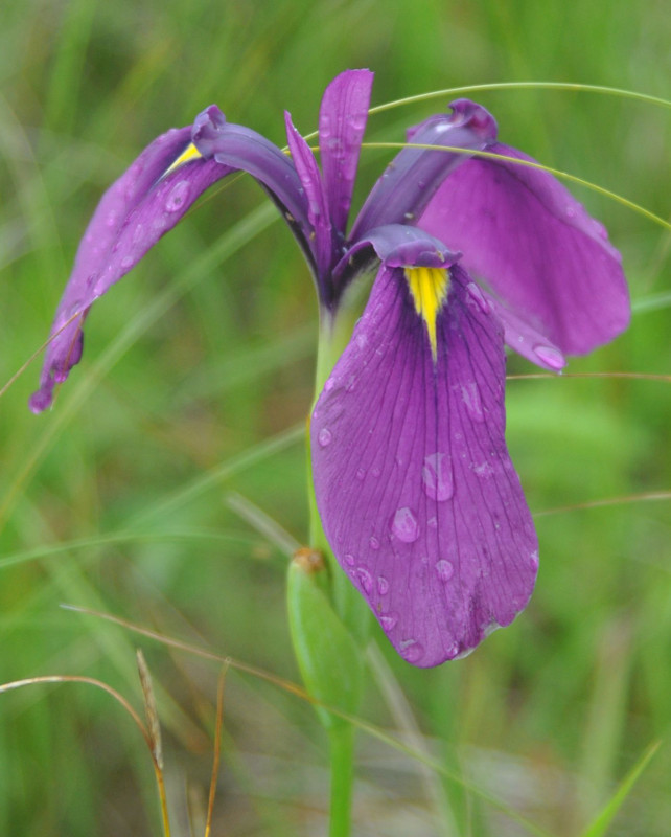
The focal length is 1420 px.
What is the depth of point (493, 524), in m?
0.24
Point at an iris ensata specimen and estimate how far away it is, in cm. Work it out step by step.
Location: (402, 342)
Edges: (285, 116), (524, 606)
Span in the image = sqrt((524 - 285)**2 + (606 - 116)**2) = 545 px
Actual span ~ 9.9 cm
Distance = focal length * actual span / span in the image = 1420 * 9.9 / 545 = 25.8 cm
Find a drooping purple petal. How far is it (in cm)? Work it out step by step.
Location: (423, 473)
Edges: (398, 269), (445, 658)
Span in the image = sqrt((445 - 398)**2 + (658 - 269)**2) = 392 px
Actual span ~ 6.7 cm
Distance = focal length * actual span / span in the image = 1420 * 6.7 / 392 = 24.3 cm
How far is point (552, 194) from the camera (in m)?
0.29
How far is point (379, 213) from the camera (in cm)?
27.6
